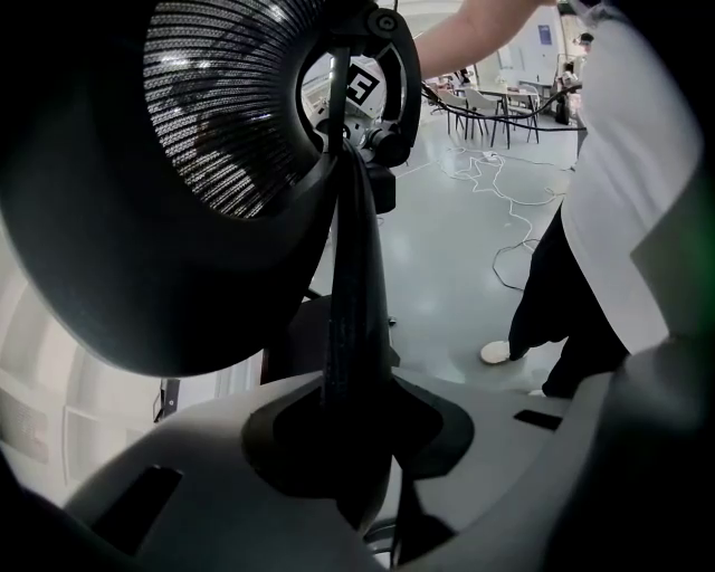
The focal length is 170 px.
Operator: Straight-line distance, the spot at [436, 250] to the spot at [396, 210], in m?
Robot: 0.613 m.
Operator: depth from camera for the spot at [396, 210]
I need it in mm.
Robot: 1460 mm.
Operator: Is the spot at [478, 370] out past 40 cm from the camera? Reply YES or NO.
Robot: YES.
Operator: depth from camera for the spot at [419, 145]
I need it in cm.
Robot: 194.9 cm.
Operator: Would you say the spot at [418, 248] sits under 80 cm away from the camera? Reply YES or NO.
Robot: NO.
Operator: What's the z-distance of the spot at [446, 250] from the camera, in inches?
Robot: 41.6 in.
